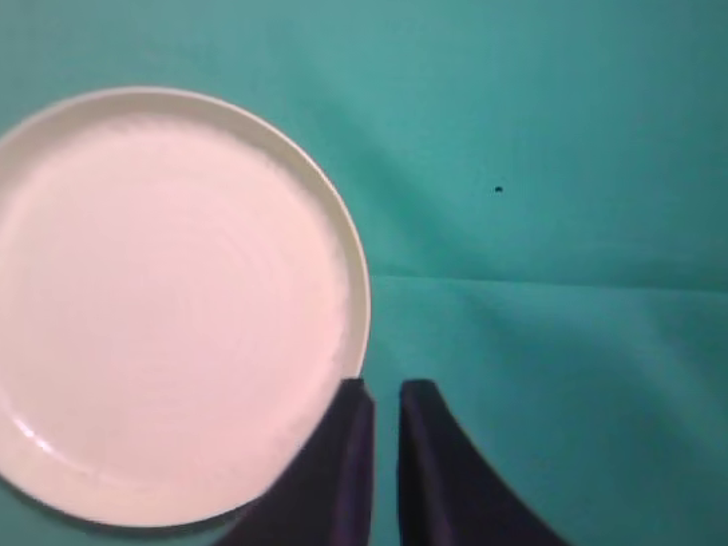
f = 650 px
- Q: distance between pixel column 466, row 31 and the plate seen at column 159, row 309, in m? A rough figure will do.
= 0.20
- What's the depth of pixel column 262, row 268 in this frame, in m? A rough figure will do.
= 0.32
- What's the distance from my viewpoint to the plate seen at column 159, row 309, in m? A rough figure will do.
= 0.32
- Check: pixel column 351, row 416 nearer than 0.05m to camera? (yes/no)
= No.
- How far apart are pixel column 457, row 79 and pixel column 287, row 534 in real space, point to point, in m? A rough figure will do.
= 0.28
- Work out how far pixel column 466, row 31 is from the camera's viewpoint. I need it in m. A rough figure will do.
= 0.32
